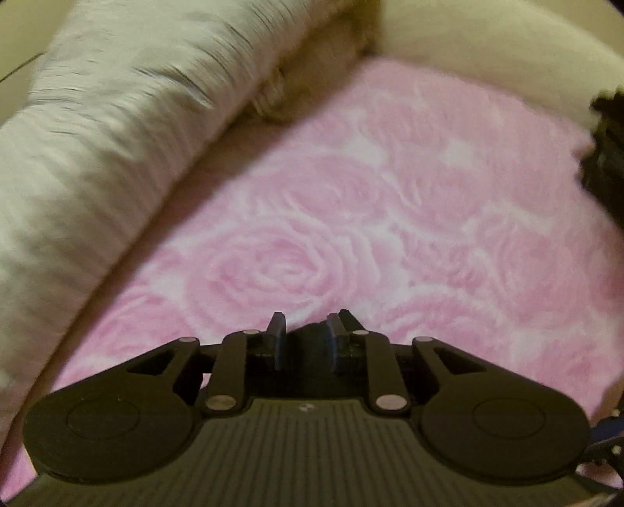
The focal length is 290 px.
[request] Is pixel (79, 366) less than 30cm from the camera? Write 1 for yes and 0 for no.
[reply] 1
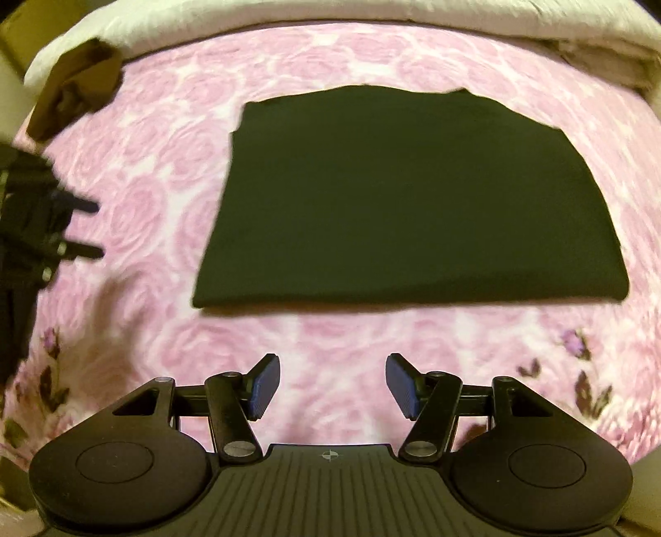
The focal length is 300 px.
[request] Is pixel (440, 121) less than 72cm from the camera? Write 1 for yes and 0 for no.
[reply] 1
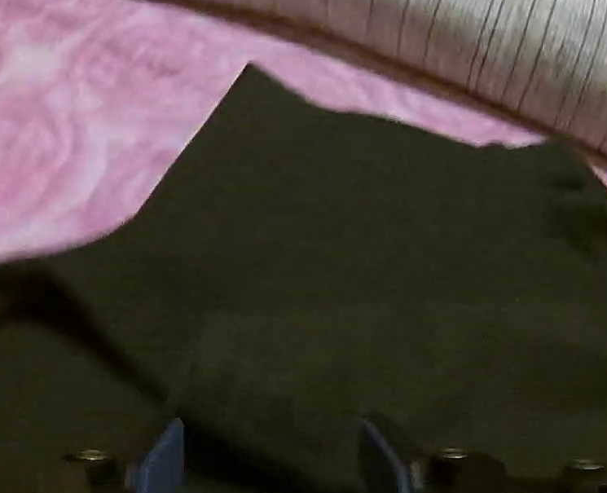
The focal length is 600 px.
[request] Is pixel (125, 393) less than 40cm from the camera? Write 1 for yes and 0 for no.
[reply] 1
